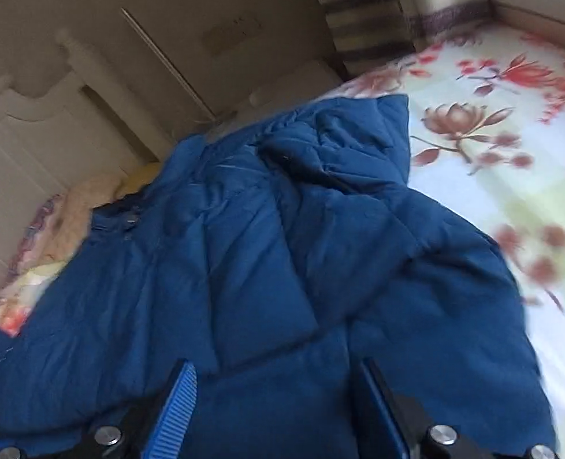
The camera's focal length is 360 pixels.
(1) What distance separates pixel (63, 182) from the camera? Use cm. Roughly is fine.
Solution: 109 centimeters
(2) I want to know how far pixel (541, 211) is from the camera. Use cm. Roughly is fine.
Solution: 15 centimeters
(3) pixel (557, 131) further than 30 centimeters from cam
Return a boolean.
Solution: false
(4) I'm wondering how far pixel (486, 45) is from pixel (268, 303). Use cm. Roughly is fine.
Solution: 34 centimeters
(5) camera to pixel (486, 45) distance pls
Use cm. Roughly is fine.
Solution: 29 centimeters
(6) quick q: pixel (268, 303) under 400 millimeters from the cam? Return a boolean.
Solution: true
